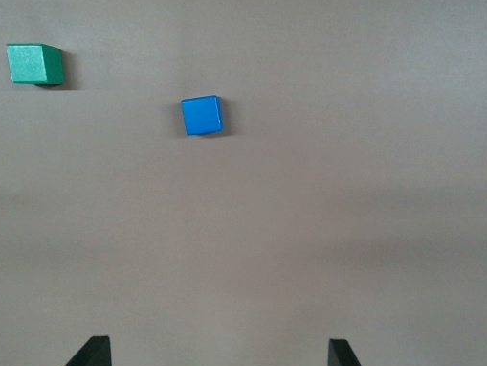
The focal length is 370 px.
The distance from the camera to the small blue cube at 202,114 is 0.516 m.
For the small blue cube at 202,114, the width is 0.051 m.
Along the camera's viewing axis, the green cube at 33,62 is 0.492 m out.
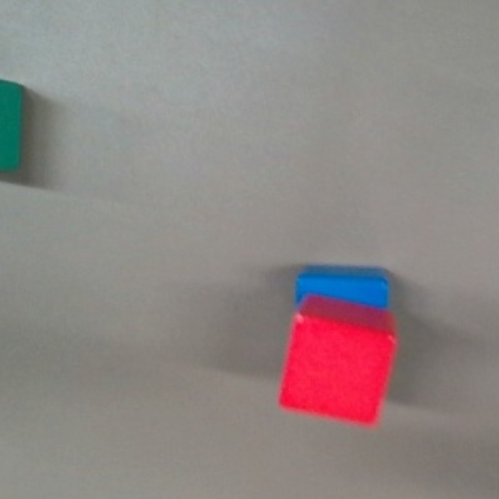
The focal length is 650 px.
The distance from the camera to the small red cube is 0.299 m.
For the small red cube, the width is 0.050 m.
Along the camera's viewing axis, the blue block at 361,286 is 0.348 m out.
